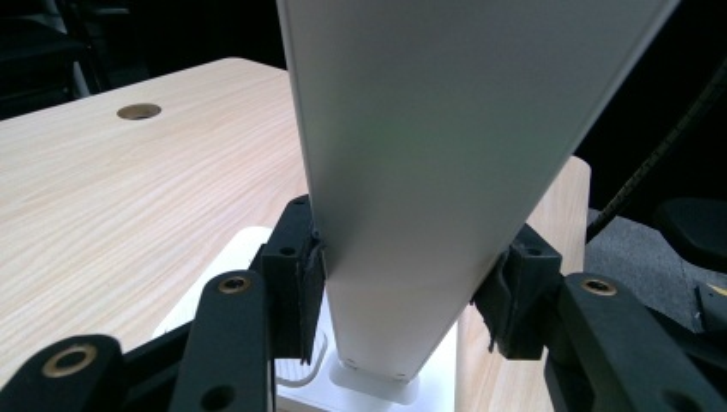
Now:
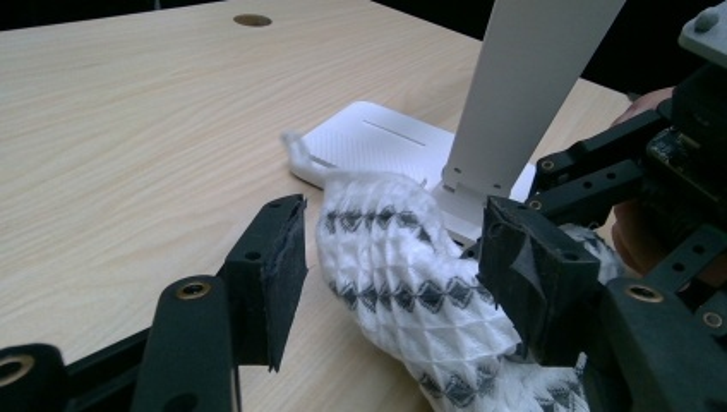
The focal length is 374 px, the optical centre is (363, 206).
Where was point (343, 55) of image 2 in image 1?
[236, 142]
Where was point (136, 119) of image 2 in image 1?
out of view
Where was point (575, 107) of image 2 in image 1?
hidden
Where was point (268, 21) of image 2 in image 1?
[157, 110]
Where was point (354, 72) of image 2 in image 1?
[244, 162]
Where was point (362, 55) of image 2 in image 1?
[257, 138]
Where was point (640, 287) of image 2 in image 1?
on the gripper
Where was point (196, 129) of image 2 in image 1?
[39, 275]
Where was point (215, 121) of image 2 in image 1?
[67, 258]
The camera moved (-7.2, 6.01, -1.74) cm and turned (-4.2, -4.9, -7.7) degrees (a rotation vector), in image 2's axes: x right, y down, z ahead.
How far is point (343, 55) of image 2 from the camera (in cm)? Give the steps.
In image 1: (236, 142)
Lens distortion: small
Corrected for the turn = (236, 142) rotated by (4.2, 4.9, 7.7) degrees = (280, 101)
Parallax in x = 280 - 343 = -63 px
Pixels from centre = 280 - 363 = -83 px
Depth = (focal length * move right - pixels from centre * move ahead) / parallax = (374 * (-7.2) - (-83) * (-1.74)) / (-63) = (-2692.8 - 144.42) / (-63) = -2837.22 / (-63) = 45.0 cm
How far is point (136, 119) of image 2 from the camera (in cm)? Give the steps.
In image 1: out of view, so can't triangulate
Estimated depth ≈ 29.1 cm
